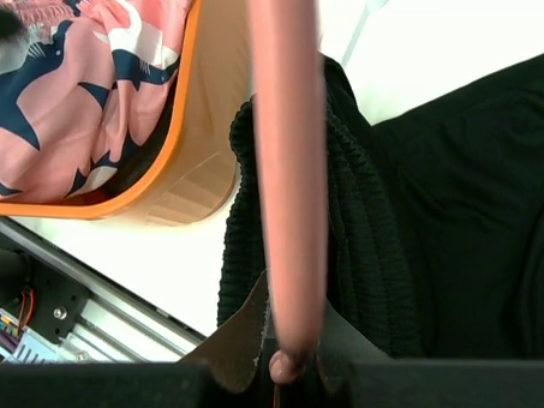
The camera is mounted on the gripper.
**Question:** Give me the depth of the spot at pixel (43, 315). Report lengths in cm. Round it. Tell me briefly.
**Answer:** I'd estimate 53 cm.

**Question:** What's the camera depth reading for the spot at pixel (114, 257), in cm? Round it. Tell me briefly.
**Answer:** The spot at pixel (114, 257) sits about 52 cm away.

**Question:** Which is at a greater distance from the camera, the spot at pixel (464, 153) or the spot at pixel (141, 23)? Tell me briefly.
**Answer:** The spot at pixel (464, 153), I'd say.

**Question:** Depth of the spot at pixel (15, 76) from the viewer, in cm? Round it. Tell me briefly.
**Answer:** Depth: 34 cm.

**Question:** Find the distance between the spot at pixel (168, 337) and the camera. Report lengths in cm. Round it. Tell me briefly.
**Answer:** Looks like 49 cm.

